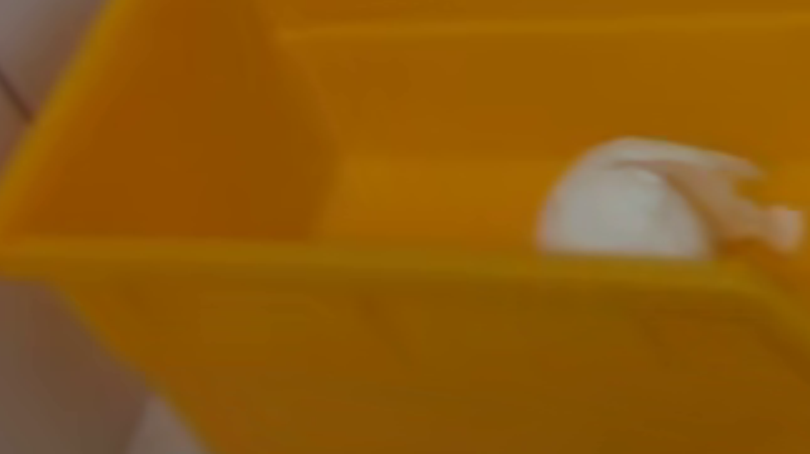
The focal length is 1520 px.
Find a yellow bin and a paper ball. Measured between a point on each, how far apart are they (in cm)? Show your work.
Yellow bin: pixel (420, 390), depth ≈ 34.2 cm
Paper ball: pixel (655, 199), depth ≈ 38.4 cm
Gap across the image ≈ 6.9 cm
Depth gap = 38.4 − 34.2 = 4.2 cm
Distance = √(gap across the image² + depth gap²) = √(6.9² + 4.2²) = 8.1 cm
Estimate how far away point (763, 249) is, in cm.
40.7
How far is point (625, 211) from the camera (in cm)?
38.1
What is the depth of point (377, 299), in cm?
31.3
